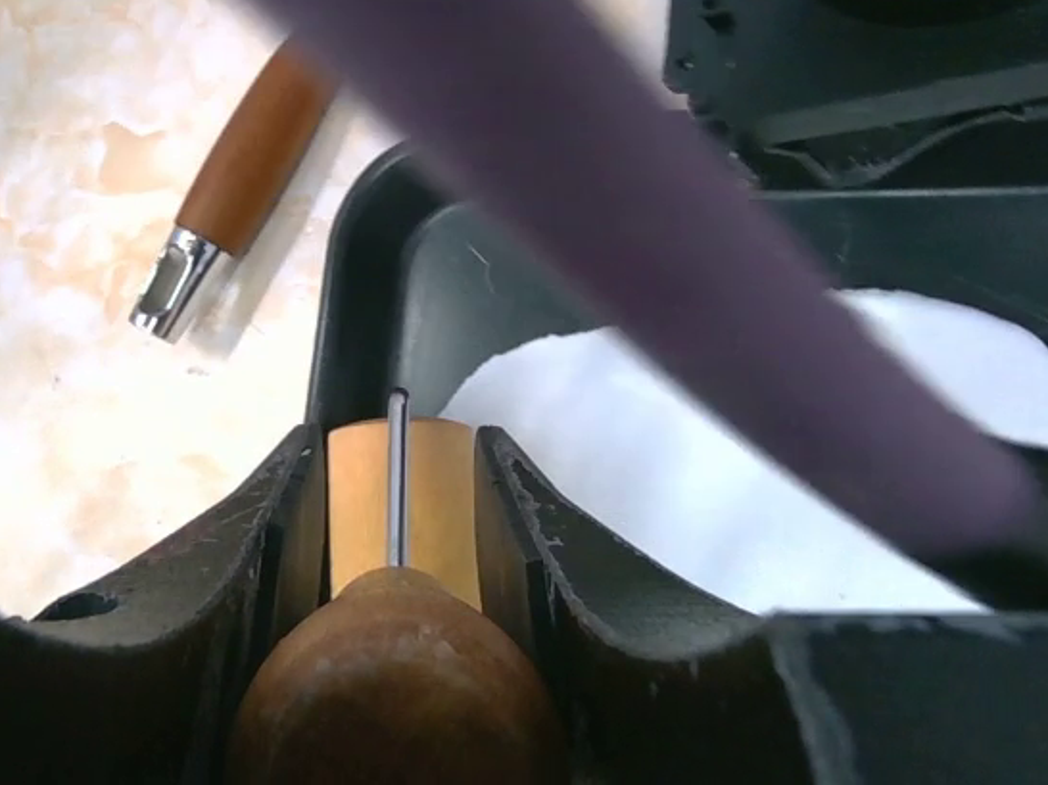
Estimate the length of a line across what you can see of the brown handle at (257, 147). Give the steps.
Real size ≈ 2.6 cm
Edges: (225, 128), (295, 170)
Apparent size = sqrt((295 - 225)^2 + (170 - 128)^2) = 82 px
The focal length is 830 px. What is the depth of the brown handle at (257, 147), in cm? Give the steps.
Depth = focal length * real size / apparent size = 830 * 2.6 / 82 = 26.3 cm
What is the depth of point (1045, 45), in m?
0.109
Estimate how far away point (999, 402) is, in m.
0.193
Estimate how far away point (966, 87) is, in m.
0.118
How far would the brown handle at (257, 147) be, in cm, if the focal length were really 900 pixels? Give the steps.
Depth = focal length * real size / apparent size = 900 * 2.6 / 82 = 28.5 cm
